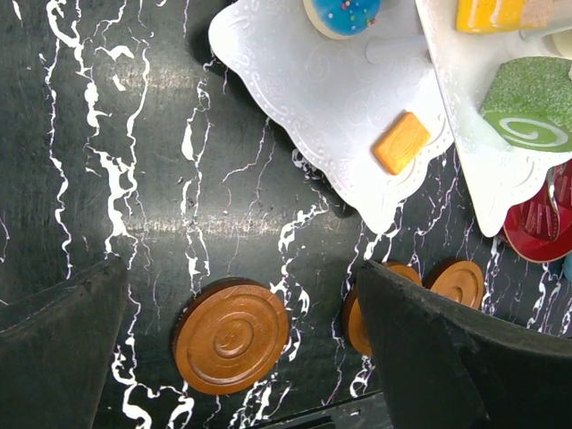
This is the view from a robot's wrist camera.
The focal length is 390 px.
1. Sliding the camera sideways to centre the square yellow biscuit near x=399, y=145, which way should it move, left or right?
right
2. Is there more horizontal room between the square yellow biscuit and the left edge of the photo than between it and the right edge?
yes
